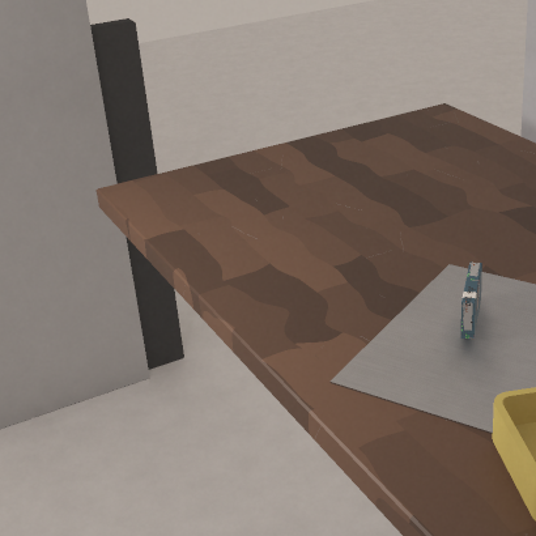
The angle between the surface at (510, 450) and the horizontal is 89°.
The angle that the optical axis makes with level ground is 28°.
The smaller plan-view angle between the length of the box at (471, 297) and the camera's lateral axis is 74°.
